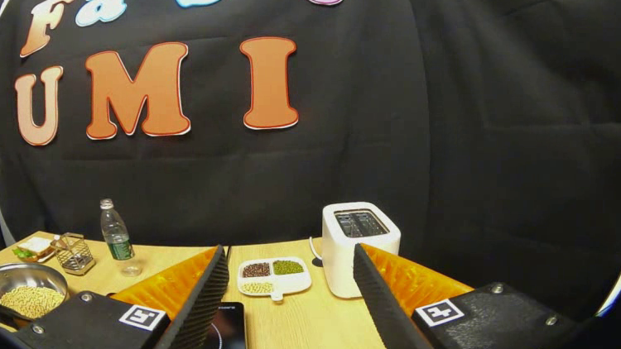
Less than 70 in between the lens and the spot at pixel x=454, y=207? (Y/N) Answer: Y
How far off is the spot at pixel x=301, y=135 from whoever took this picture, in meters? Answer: 0.776 m
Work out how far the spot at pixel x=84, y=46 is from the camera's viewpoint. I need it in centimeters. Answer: 53.8 cm
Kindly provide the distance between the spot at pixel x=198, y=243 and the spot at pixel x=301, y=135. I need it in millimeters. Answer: 502 mm
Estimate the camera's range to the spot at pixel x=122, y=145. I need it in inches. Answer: 25.7 in
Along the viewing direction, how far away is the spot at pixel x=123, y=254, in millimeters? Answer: 482 mm
